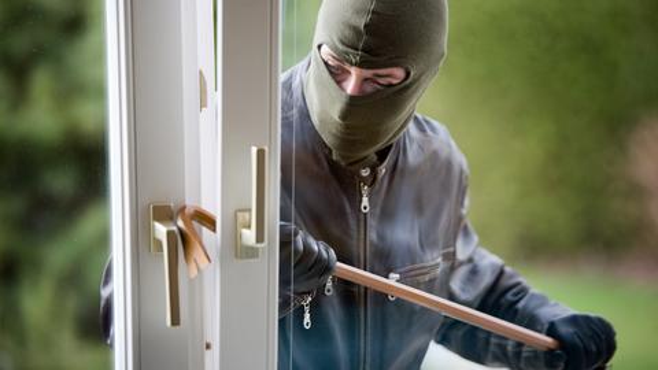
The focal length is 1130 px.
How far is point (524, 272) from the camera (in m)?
1.646
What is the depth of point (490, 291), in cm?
163.2
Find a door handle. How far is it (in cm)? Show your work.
Pixel: (169, 256)
Edges: (161, 203), (176, 325)
Size in the image = √((176 - 161)² + (325 - 203)²) = 123 px
Physical size ≈ 15.5 cm
Depth = focal length · physical size / size in the image = 1130 · 15.5 / 123 = 142.4 cm
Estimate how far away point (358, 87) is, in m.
1.490
